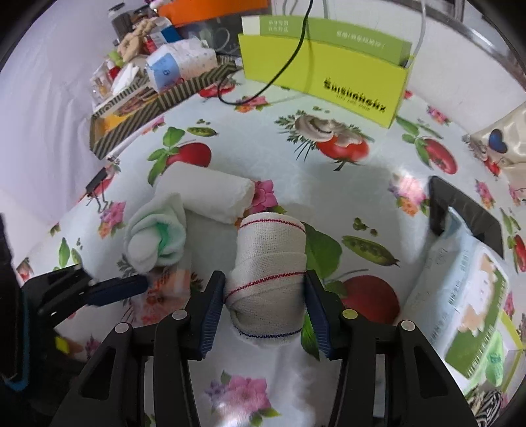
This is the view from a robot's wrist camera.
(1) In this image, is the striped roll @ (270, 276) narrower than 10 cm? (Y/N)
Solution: Y
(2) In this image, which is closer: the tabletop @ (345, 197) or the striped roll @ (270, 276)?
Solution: Looks like the striped roll.
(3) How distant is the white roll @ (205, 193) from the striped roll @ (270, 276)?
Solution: It comes to 10.2 cm.
